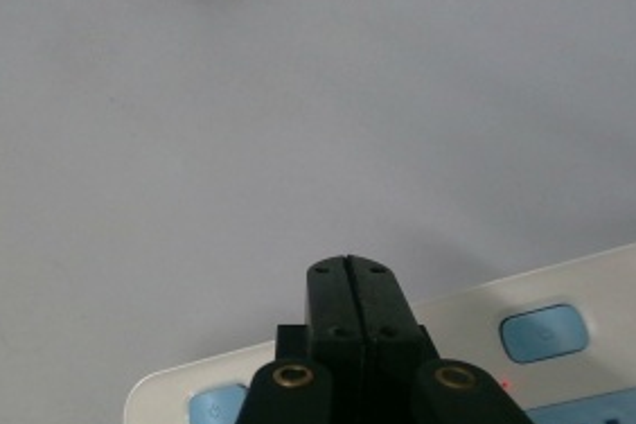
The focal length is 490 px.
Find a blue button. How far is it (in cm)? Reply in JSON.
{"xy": [542, 332], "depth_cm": 11.0}
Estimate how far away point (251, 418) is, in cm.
6.2
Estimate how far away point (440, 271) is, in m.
0.151
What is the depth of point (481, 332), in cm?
11.4
